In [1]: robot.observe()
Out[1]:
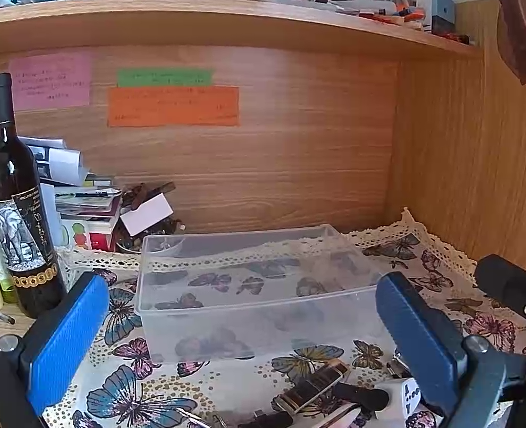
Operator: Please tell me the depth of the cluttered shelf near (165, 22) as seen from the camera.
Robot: 28 centimetres from the camera.
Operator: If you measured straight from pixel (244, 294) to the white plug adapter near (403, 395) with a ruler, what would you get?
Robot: My estimate is 25 centimetres.
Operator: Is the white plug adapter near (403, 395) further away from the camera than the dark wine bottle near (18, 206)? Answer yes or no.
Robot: no
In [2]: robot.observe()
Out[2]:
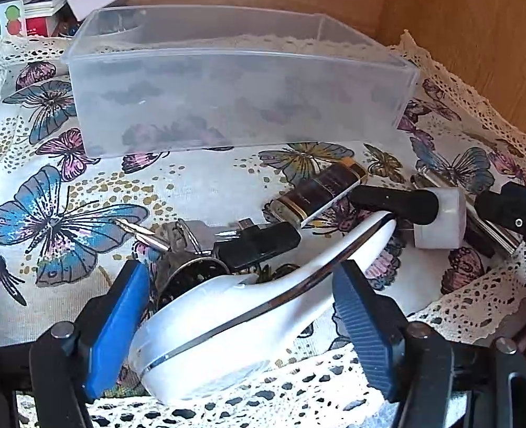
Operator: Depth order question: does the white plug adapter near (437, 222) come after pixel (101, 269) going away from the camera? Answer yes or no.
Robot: yes
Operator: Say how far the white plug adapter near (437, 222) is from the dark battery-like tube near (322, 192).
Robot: Around 7 centimetres.
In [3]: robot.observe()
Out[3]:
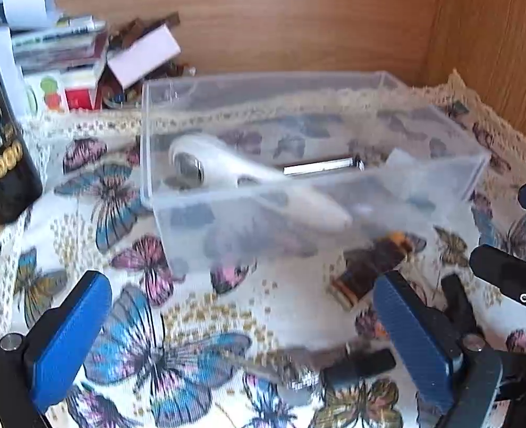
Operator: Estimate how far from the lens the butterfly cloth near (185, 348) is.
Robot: Roughly 17 centimetres from the viewpoint.
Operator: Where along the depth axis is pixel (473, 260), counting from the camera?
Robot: The depth is 14 centimetres.
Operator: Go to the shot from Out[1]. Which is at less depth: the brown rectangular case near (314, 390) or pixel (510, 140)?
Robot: The brown rectangular case near (314, 390) is closer to the camera.
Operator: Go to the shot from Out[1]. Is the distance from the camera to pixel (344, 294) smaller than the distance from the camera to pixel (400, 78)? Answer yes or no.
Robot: yes
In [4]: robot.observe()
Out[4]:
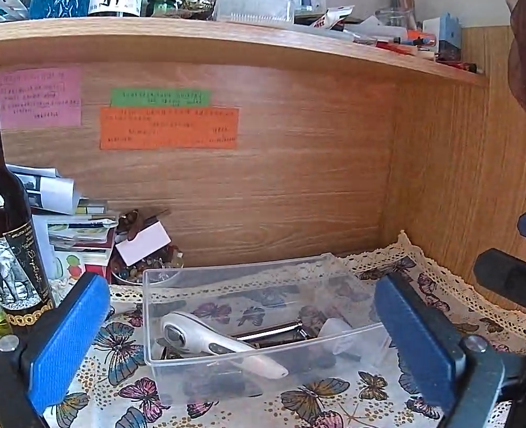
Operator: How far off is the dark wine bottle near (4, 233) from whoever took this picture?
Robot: Somewhere near 23 centimetres.
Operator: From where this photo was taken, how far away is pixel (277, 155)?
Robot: That's 52 centimetres.
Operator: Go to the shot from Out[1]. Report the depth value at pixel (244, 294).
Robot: 42 centimetres, roughly.
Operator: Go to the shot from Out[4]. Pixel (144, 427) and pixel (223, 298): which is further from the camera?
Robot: My answer is pixel (223, 298).
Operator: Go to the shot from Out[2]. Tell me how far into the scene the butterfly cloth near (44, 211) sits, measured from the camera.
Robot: The butterfly cloth near (44, 211) sits about 15 centimetres away.
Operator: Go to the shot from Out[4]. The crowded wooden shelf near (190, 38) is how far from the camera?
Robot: It's roughly 23 centimetres from the lens.
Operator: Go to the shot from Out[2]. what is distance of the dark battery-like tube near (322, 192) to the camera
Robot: Around 19 centimetres.
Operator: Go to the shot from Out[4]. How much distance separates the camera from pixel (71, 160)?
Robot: I'd say 41 centimetres.
